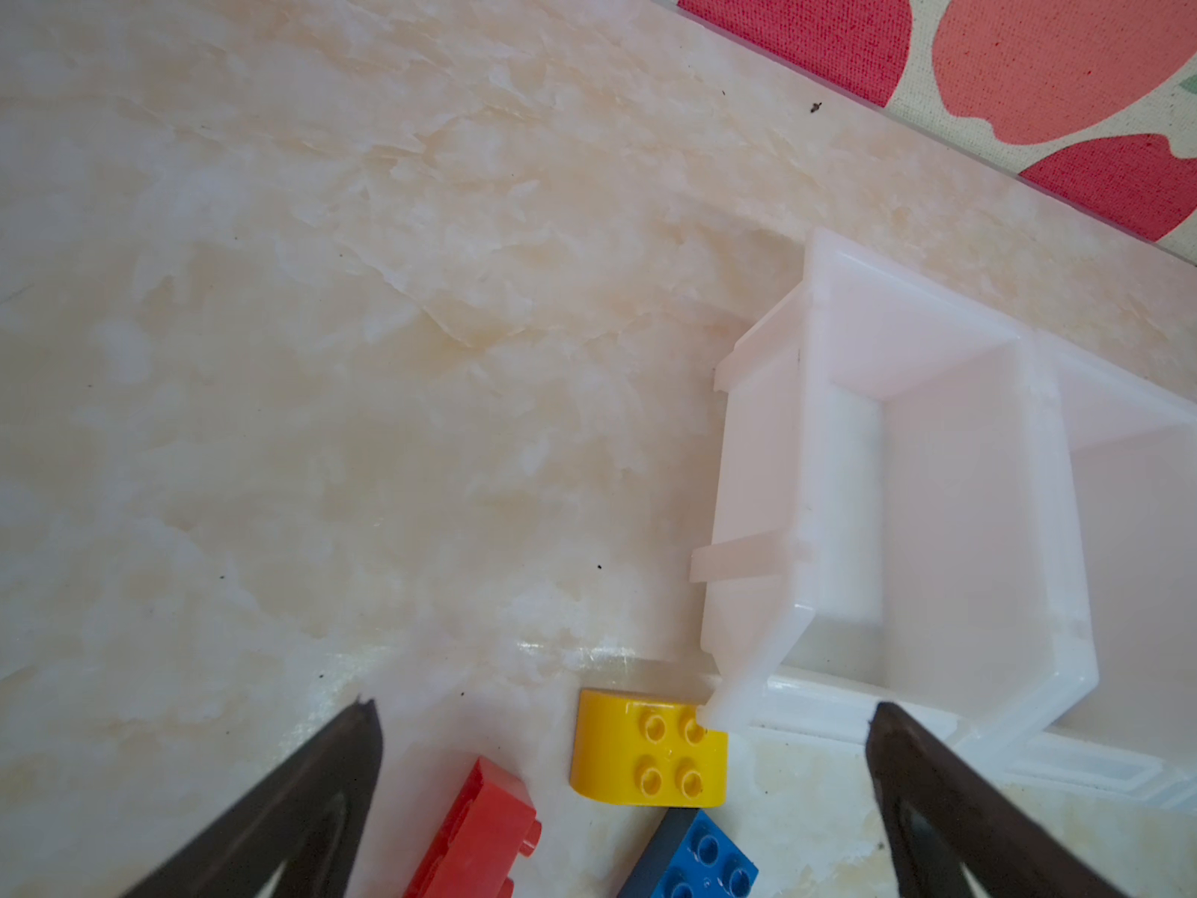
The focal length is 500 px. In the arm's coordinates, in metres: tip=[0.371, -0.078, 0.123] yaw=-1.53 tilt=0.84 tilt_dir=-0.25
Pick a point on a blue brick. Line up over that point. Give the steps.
Blue brick: at (690, 865)
Going straight down, the gripper lands at: (530, 675)
Gap right in the image ~ 0.058 m
Gap up in the image ~ -0.059 m
Image right, in the arm's axes = (cos(yaw), sin(yaw)) = (cos(-1.53), sin(-1.53)) = (0.041, -0.999)
Image up, in the arm's axes = (-sin(yaw), cos(yaw)) = (0.999, 0.041)
Move = gap right * image right + gap up * image up = 0.058 * (0.041, -0.999) + (-0.059) * (0.999, 0.041) = (-0.057, -0.060) m
Goal = tip + move = (0.371, -0.078) + (-0.057, -0.060) = (0.314, -0.138) m
Distance to move = sqrt((-0.057)**2 + (-0.060)**2) = 0.083 m
Lined up to begin with (within 0.02 m)? 0.083 >= 0.02, so no
